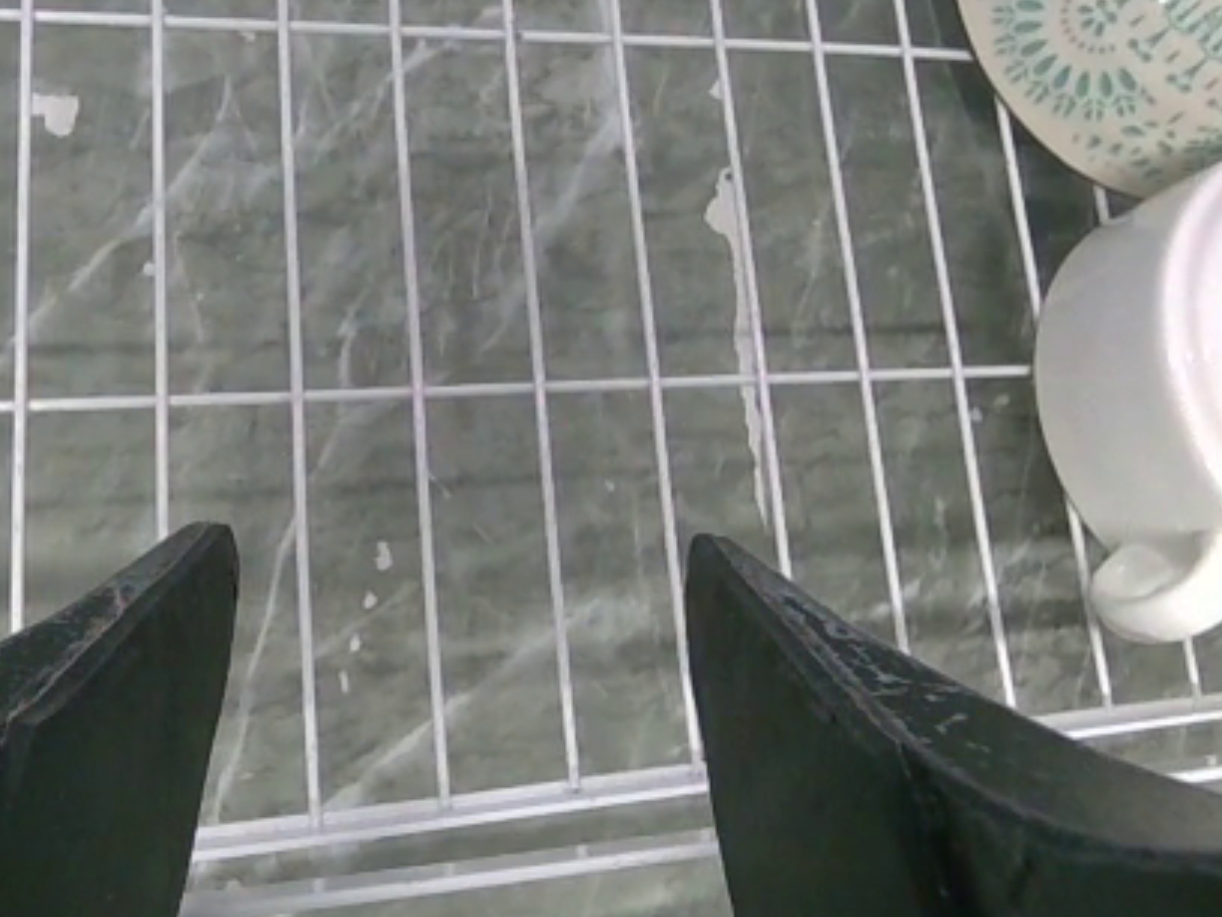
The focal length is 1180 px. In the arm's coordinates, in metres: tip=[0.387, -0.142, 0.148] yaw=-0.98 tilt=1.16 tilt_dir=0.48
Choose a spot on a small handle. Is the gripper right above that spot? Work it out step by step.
Small handle: pixel (1169, 588)
Going straight down, the gripper lands at: (344, 643)
Offset right in the picture ≈ 0.162 m
Offset up in the picture ≈ 0.010 m
Picture right, in the arm's axes = (cos(yaw), sin(yaw)) = (cos(-0.98), sin(-0.98)) = (0.557, -0.830)
Picture up, in the arm's axes = (-sin(yaw), cos(yaw)) = (0.830, 0.557)
Move = offset right × picture right + offset up × picture up = 0.162 × (0.557, -0.830) + 0.010 × (0.830, 0.557) = (0.099, -0.129) m
Target = tip + move = (0.387, -0.142) + (0.099, -0.129) = (0.486, -0.271) m
Length of the move = √(0.099² + (-0.129)²) = 0.163 m
Lined up (within 0.02 m)? 0.163 ≥ 0.02, so no
